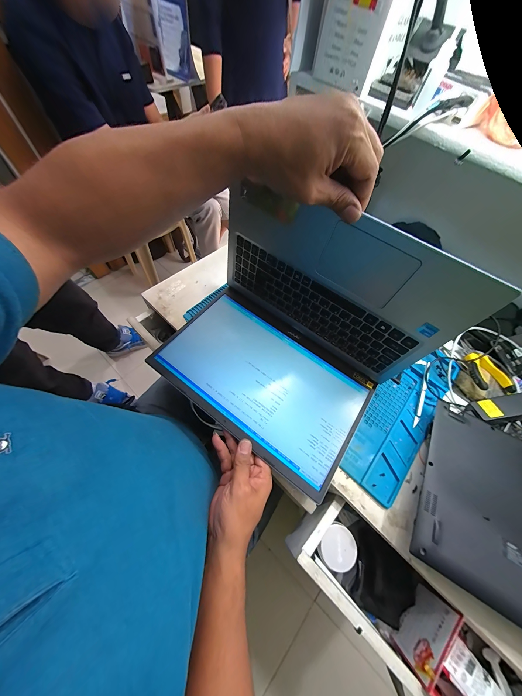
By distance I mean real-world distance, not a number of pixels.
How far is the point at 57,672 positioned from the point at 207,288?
0.489 meters

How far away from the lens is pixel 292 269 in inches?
13.94

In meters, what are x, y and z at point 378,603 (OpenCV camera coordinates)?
(0.171, 0.373, 0.330)

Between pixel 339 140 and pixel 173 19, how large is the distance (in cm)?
140.2

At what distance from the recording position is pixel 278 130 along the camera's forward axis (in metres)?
0.185

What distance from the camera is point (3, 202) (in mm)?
208

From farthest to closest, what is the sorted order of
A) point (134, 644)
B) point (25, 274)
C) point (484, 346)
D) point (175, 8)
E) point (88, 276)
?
point (88, 276) → point (175, 8) → point (484, 346) → point (25, 274) → point (134, 644)

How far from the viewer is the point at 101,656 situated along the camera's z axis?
0.151 m

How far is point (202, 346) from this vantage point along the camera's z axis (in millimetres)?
425

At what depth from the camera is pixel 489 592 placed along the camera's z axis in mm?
260

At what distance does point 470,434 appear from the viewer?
35.6 centimetres

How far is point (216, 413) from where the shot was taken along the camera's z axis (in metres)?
0.371

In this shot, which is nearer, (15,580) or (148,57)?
(15,580)

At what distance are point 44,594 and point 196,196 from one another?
0.342 meters

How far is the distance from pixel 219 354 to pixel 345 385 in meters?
0.236

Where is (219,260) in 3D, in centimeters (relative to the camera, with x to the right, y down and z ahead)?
(-9.6, -20.2, 52.0)

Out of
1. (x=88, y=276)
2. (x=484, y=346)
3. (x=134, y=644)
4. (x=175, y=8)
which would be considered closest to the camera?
(x=134, y=644)

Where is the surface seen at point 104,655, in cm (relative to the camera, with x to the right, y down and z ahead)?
(-10.5, 20.7, 15.2)

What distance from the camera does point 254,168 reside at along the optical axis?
0.713 feet

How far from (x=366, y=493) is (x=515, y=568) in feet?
0.561

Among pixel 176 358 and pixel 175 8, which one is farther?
pixel 175 8

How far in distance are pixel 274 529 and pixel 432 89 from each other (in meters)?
1.304

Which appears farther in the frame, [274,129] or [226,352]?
[226,352]
